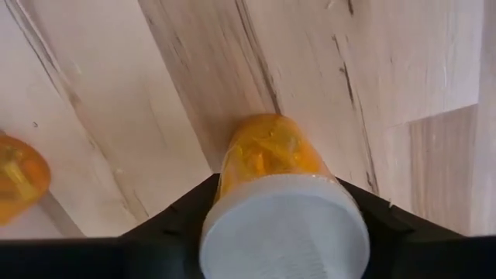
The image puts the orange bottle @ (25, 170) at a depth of 4.7 inches.
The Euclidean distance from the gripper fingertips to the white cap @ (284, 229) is 1.9 inches.
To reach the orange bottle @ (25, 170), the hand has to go left.
